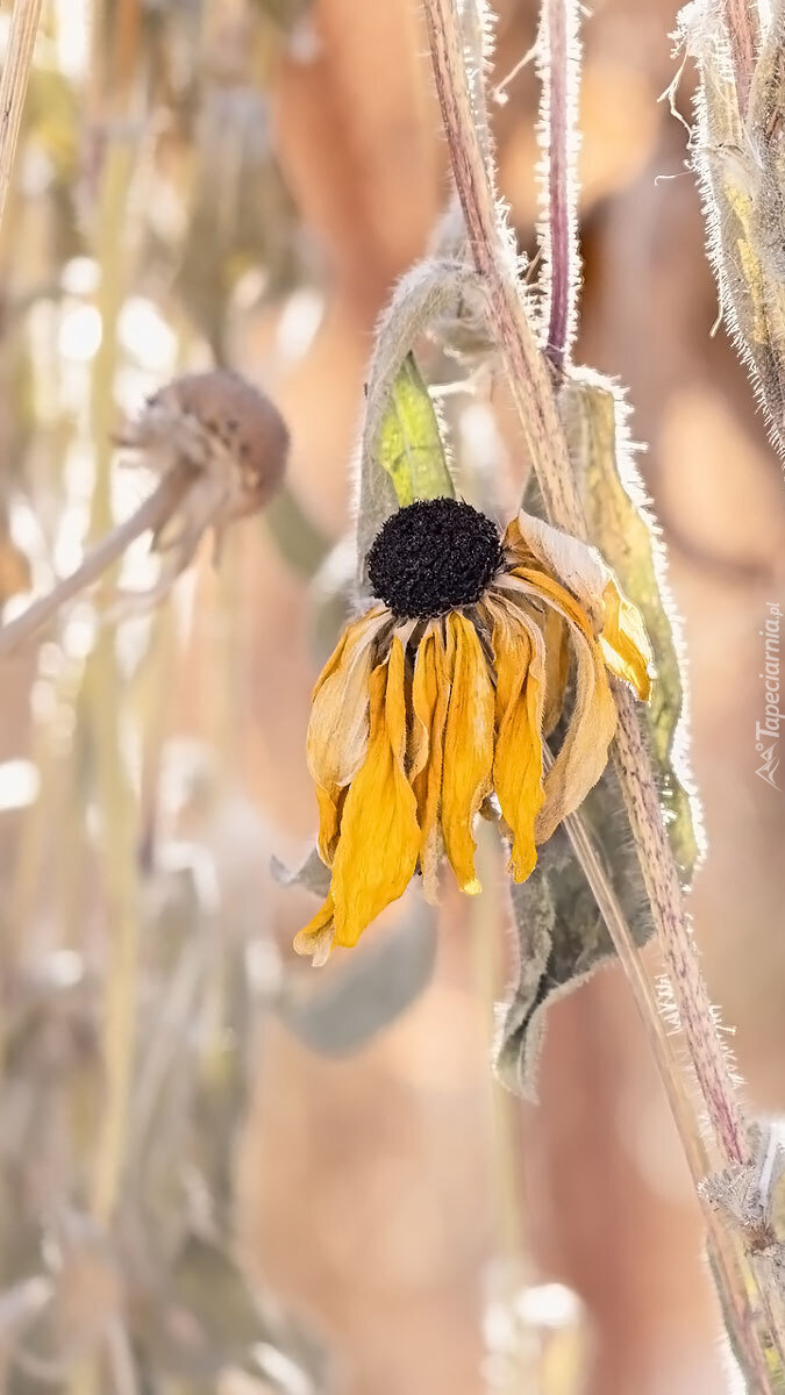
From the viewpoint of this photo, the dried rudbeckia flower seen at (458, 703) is 0.219 metres away.
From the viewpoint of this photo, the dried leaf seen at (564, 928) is 0.248 metres away.
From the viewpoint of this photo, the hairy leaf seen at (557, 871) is 0.249 metres away.
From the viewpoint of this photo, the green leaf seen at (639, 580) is 0.247 metres away.
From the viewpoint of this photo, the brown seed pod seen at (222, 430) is 0.307 metres away.
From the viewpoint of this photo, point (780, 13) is 0.224 metres away.
